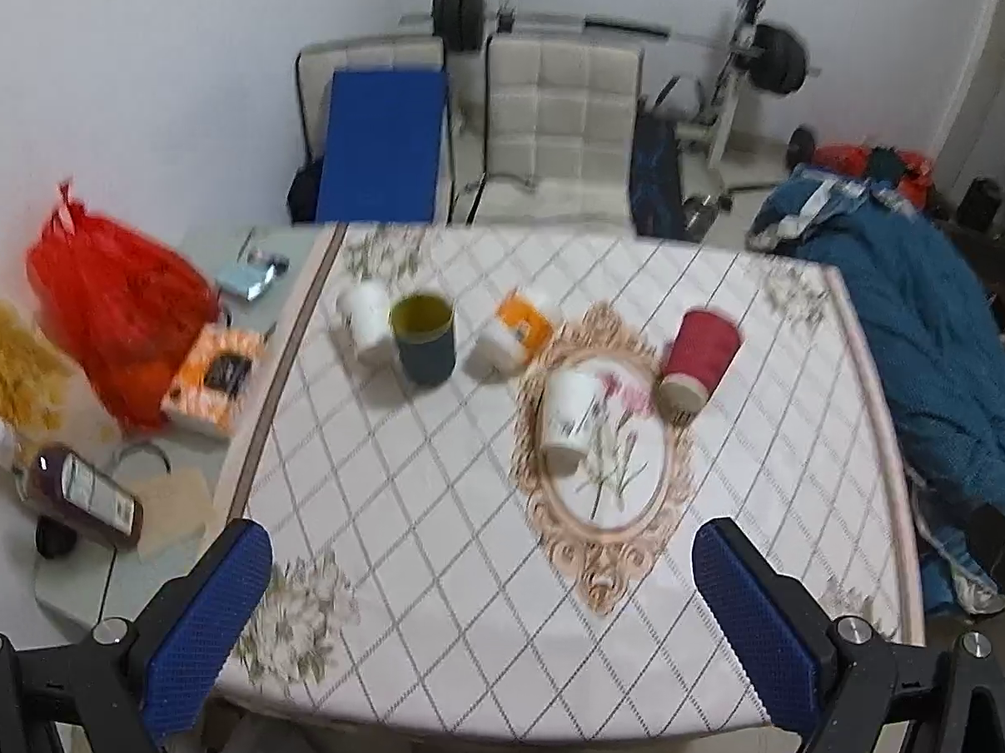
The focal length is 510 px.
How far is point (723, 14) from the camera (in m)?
1.696
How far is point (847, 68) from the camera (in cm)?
172.7
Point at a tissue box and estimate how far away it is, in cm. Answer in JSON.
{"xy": [220, 381], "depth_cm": 57.8}
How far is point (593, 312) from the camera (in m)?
0.695
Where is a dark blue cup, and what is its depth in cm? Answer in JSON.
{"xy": [424, 339], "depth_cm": 54.8}
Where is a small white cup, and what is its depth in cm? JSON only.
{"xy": [365, 319], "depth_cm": 62.2}
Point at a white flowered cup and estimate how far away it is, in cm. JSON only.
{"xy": [567, 416], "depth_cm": 53.9}
